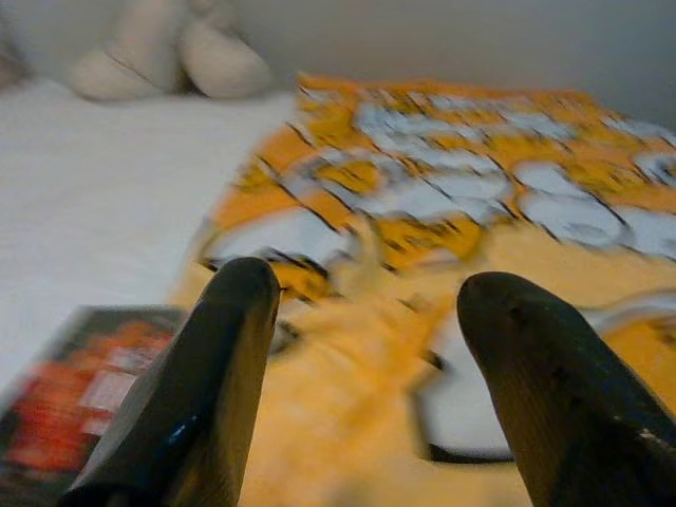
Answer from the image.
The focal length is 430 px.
which one is more distant the spot at (485, 372) or the book at (85, 413)
Format: JSON
=> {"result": "book at (85, 413)"}
which one is more distant the spot at (344, 204) or the spot at (175, 298)
Format: JSON
=> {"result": "spot at (344, 204)"}
which one is more distant the spot at (601, 221) or the spot at (283, 244)
Format: JSON
=> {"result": "spot at (601, 221)"}
distance from camera to the spot at (16, 261) in cm? No need to be exact. Format: JSON
=> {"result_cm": 41}
depth of the spot at (220, 213)
I need it in cm. No need to be exact. Format: JSON
=> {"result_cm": 48}
